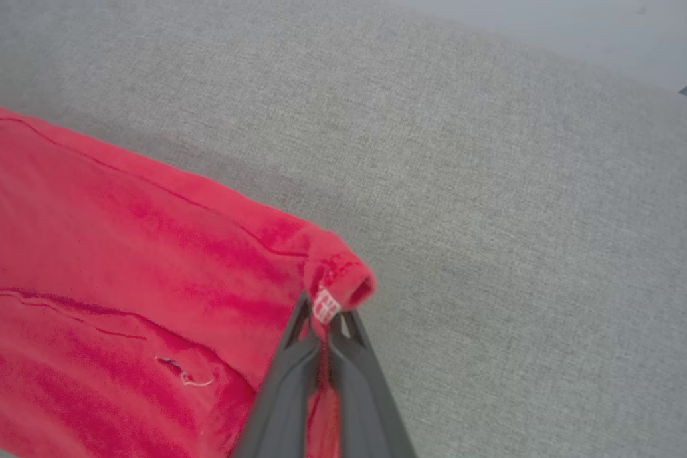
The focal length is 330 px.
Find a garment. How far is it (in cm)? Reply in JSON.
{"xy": [87, 328], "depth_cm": 19.2}
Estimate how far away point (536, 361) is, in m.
0.183
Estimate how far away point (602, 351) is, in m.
0.184
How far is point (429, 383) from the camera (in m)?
0.182
